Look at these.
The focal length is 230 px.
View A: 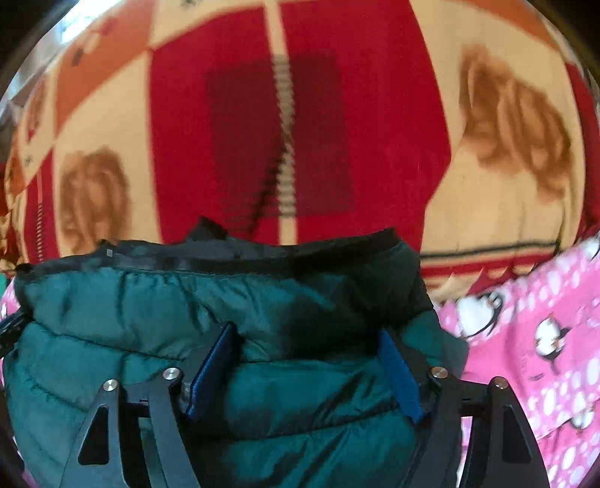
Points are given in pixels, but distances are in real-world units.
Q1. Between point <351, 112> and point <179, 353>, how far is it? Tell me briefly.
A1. About 7.5 inches apart.

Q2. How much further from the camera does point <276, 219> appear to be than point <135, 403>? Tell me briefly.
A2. 4.9 inches.

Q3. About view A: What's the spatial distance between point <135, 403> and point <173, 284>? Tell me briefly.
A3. Close to 2.7 inches.

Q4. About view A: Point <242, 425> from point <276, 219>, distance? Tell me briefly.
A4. 5.6 inches or so.

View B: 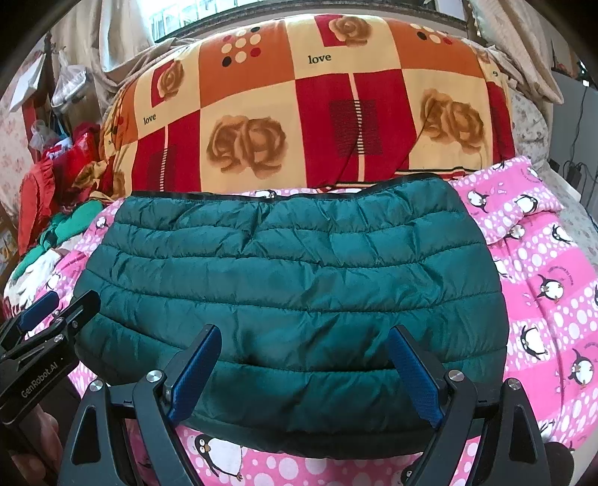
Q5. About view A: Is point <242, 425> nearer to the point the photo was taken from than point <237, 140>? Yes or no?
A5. Yes.

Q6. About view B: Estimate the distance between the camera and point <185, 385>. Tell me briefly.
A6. Roughly 2.8 inches from the viewpoint.

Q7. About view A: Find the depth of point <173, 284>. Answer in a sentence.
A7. It's about 4.4 inches away.

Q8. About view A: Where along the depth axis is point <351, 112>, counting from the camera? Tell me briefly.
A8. About 5.6 inches from the camera.

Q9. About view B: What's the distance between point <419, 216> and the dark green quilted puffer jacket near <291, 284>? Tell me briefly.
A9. approx 5.3 inches

